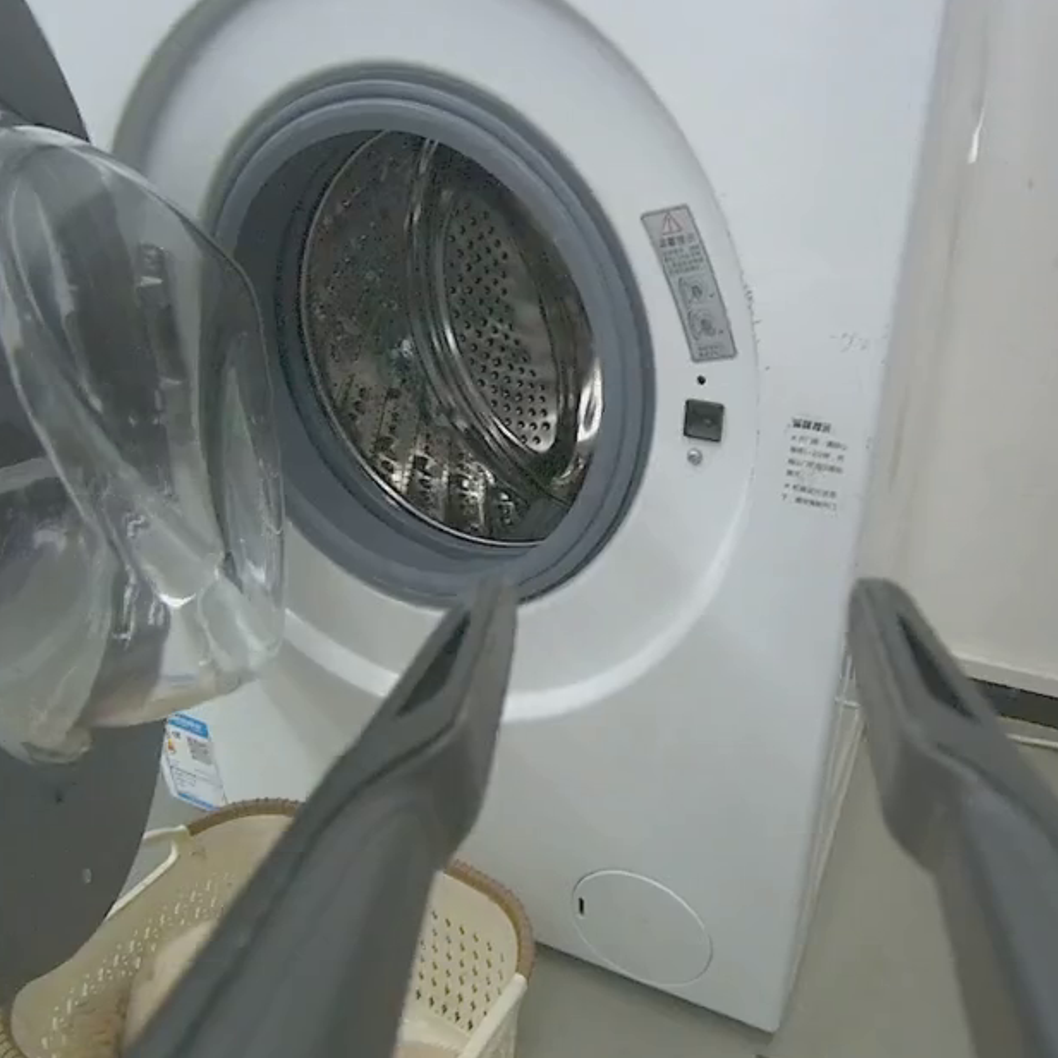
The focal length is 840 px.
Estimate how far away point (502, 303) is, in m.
0.892
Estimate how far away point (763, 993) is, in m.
0.611
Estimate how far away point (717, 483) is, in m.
0.480
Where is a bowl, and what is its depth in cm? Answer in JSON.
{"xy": [79, 425], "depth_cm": 31.9}
